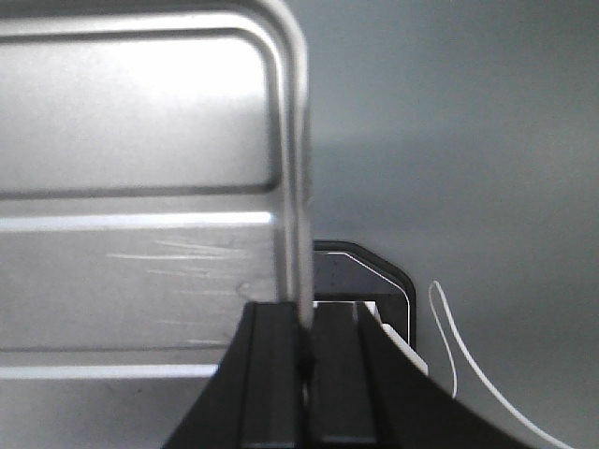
Q: Please verify whether the lens is less than 200 mm from the tray seen at x=141, y=187. Answer in JSON.
A: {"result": true}
